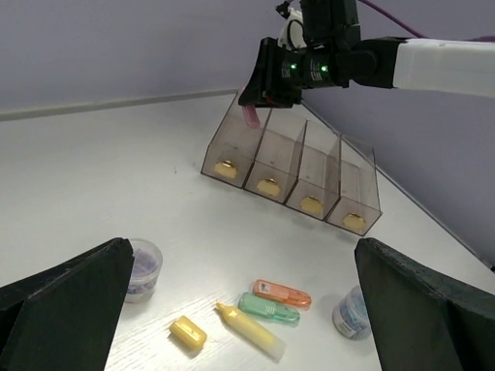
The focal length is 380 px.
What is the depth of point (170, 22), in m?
0.699
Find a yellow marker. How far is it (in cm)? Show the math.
Position in the image: (233, 317)
Opposite edges: (216, 304), (283, 353)
Size in pixels = √((283 − 216)² + (353 − 304)²) = 83 px
Physical size ≈ 10.4 cm
Depth = focal length × physical size / size in pixels = 380 × 10.4 / 83 = 47.6 cm
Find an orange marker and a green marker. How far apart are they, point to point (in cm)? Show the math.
Orange marker: at (266, 290), depth ≈ 51.8 cm
Green marker: at (251, 304), depth ≈ 49.4 cm
Offset in the image plane ≈ 2.5 cm
Depth offset = 51.8 − 49.4 = 2.4 cm
Total distance = √(offset in the image plane² + depth offset²) = √(2.5² + 2.4²) = 3.5 cm
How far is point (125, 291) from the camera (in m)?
0.146
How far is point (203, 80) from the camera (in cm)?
85.4
